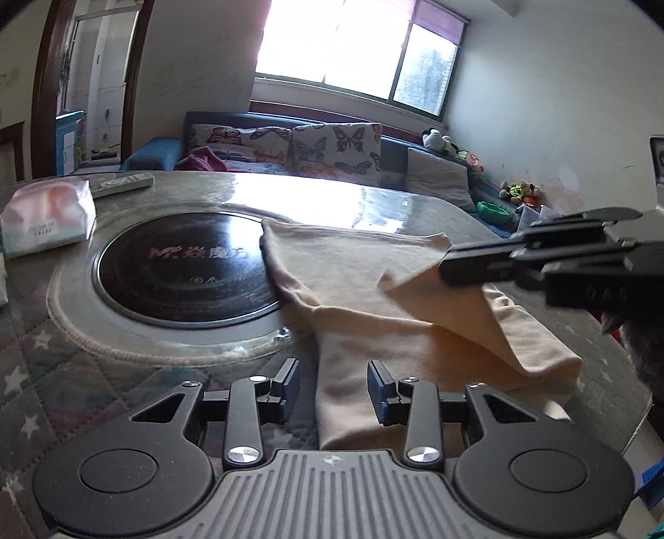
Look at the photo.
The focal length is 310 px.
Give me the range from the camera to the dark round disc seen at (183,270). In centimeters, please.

It's roughly 26.8 cm from the lens.

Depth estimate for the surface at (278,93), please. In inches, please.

Somewhere near 83.8 in.

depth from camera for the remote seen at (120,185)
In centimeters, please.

Somewhere near 37.3 cm.

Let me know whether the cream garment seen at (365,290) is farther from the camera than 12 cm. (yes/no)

yes

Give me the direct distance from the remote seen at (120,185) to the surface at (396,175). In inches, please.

The distance is about 78.7 in.

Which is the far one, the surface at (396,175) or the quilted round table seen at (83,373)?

The surface at (396,175), I'd say.

